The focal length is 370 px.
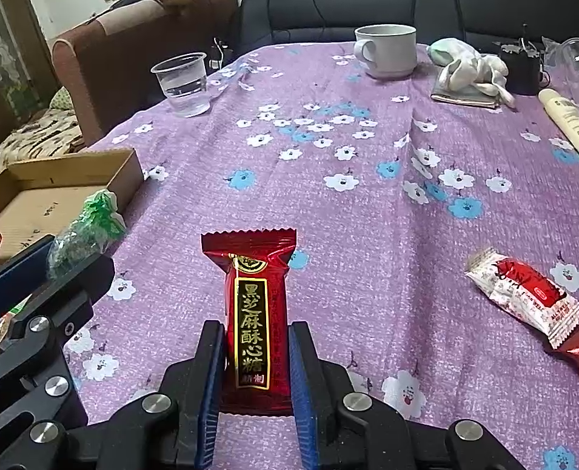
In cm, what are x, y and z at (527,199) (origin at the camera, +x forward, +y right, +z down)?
(23.9, 18.0, -2.6)

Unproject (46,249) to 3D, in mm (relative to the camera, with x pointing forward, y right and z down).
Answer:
(136, -104, 6)

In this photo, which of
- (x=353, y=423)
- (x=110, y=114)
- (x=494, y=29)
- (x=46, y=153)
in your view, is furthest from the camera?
(x=46, y=153)

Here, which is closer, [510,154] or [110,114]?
[510,154]

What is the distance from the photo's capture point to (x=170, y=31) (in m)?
1.351

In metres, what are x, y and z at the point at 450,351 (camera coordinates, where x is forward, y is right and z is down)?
(0.169, 0.082, 0.058)

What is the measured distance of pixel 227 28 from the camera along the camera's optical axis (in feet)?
5.179

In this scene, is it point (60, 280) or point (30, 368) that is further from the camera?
point (60, 280)

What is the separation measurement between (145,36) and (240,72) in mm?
1027

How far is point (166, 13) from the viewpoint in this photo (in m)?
1.308

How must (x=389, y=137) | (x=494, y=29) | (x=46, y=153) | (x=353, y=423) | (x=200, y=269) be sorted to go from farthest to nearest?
(x=46, y=153)
(x=494, y=29)
(x=389, y=137)
(x=200, y=269)
(x=353, y=423)

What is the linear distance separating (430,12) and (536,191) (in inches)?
48.81

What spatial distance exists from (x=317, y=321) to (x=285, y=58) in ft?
1.773

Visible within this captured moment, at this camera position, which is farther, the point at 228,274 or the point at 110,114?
the point at 110,114

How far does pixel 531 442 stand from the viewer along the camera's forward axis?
123 millimetres

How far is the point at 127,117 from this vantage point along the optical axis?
134.2 cm

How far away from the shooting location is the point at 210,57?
5.061 ft

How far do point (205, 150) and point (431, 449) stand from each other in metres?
0.336

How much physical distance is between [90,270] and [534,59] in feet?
1.663

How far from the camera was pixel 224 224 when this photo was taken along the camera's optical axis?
27.7 cm

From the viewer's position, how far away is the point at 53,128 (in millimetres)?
1949

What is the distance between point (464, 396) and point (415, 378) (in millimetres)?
26

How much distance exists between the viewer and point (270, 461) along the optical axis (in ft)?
0.468
